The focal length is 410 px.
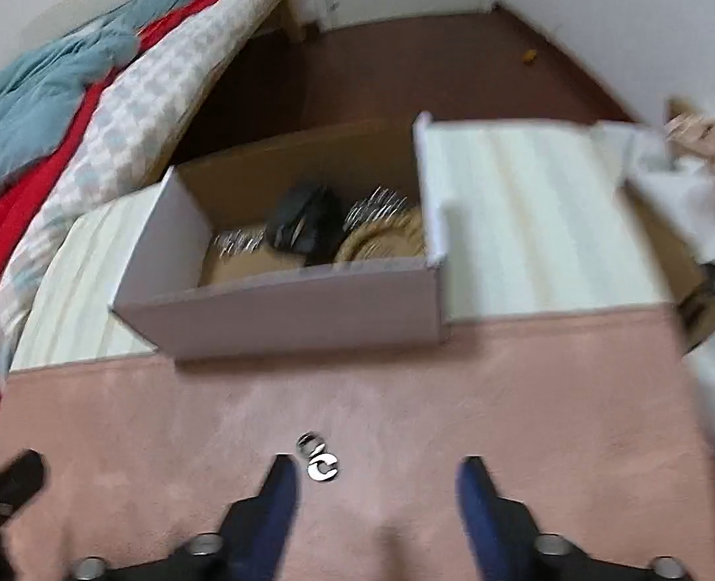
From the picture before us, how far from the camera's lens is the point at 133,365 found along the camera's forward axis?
10.34 inches

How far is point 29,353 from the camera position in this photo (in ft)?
1.01

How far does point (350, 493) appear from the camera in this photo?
0.18 m

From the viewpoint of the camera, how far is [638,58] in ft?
2.61

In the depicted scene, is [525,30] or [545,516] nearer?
[545,516]

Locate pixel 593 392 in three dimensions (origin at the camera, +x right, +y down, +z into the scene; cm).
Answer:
(12.6, 5.0, 18.6)

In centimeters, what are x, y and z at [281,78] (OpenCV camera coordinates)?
(-33.2, -93.3, 158.8)

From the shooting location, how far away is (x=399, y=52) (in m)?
1.54

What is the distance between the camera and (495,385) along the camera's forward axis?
0.659 ft

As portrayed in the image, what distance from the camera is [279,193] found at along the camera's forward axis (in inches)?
11.28

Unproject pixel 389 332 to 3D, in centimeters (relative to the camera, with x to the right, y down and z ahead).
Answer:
(1.7, 2.2, 21.4)

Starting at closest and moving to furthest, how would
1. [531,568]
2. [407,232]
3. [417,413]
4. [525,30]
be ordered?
[531,568] < [417,413] < [407,232] < [525,30]

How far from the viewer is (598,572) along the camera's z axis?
0.06 metres

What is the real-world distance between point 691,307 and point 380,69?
137.9cm

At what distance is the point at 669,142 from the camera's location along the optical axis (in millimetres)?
591

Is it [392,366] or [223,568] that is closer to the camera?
[223,568]

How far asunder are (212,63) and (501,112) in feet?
2.73

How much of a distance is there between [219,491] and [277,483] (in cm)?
13.2

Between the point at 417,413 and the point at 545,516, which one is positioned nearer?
the point at 545,516

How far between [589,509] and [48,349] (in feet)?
1.43

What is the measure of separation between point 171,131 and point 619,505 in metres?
0.72

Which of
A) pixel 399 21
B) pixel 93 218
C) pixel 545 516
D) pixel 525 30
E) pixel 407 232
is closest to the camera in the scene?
pixel 545 516

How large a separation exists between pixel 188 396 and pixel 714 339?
698 millimetres
